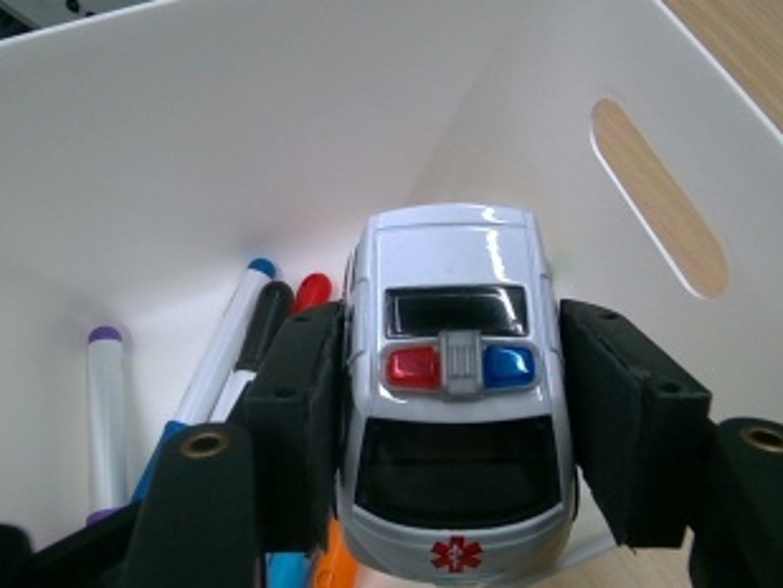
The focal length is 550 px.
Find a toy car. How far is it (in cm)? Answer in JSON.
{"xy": [457, 487], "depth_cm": 8.1}
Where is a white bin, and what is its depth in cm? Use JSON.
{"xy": [133, 148], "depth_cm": 20.1}
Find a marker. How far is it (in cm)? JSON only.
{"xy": [221, 353], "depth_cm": 25.5}
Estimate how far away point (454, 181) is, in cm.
27.8
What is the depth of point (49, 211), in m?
0.21
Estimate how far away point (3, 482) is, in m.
0.19
